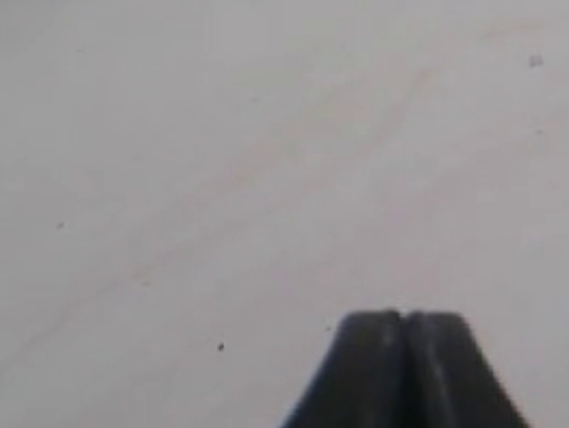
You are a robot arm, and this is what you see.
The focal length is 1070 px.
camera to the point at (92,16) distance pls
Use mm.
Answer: 285
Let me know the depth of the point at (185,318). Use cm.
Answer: 28.7
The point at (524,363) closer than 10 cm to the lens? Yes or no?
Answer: No.
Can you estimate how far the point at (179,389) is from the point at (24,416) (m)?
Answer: 0.038
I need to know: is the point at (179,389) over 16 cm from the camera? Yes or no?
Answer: Yes.
